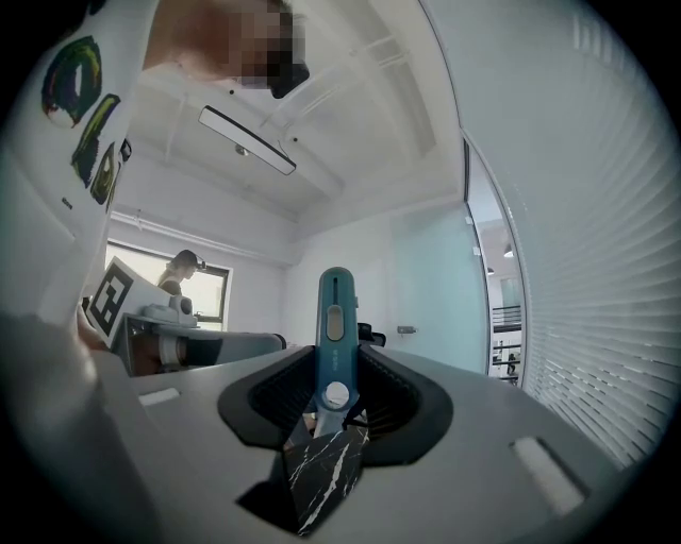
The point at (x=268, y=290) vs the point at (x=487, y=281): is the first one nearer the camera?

no

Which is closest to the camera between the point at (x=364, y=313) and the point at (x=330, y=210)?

the point at (x=364, y=313)

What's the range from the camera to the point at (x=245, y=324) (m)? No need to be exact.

about 2.5 meters

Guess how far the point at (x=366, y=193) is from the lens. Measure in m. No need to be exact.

about 2.3 meters

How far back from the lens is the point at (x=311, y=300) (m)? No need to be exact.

about 2.5 meters

